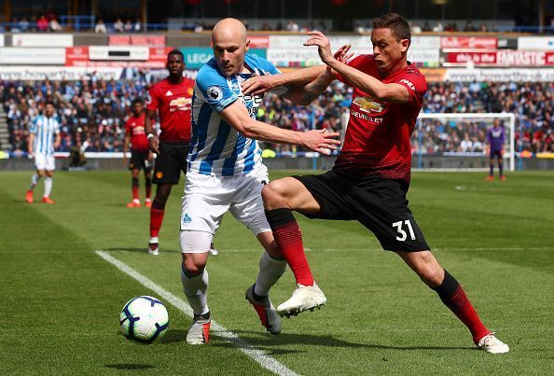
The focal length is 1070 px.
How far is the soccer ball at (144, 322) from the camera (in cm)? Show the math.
Edge pixels: (119, 319), (169, 319)
Physical size ≈ 31.5 cm
Apparent size = 169 − 119 = 50 px
Depth = focal length × physical size ÷ apparent size = 1070 × 31.5 ÷ 50 = 674.1 cm
